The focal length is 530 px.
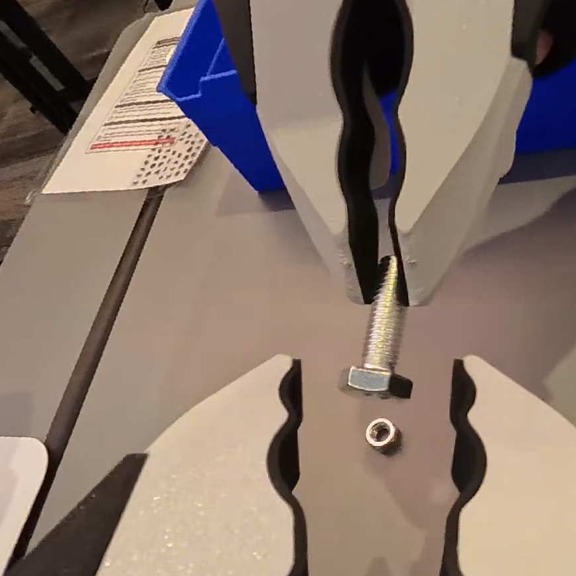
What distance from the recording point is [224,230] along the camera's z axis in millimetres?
457

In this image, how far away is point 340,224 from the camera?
13.5 cm

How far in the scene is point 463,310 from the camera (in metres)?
0.307

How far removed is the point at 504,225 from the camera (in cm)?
33.1

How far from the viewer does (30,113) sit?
287.2cm

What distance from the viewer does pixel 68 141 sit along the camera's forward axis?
679mm

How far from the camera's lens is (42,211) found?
24.19 inches

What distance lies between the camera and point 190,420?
0.103 metres
